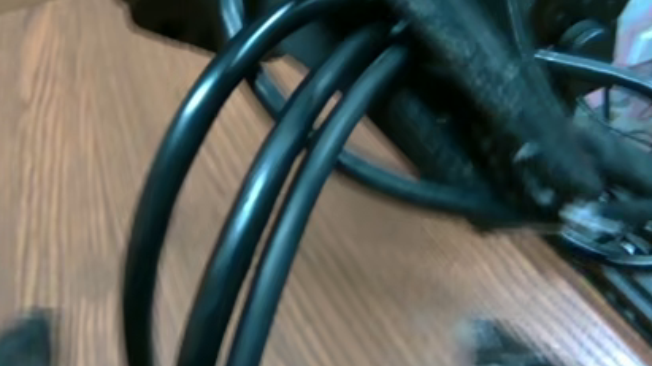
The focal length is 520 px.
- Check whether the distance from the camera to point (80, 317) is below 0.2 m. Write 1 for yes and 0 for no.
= 0
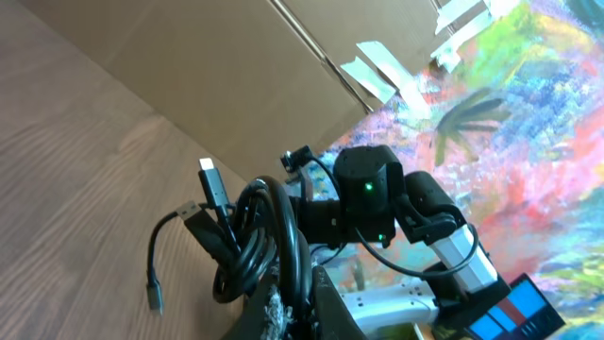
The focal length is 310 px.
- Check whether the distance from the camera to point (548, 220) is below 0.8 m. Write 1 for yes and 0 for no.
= 0
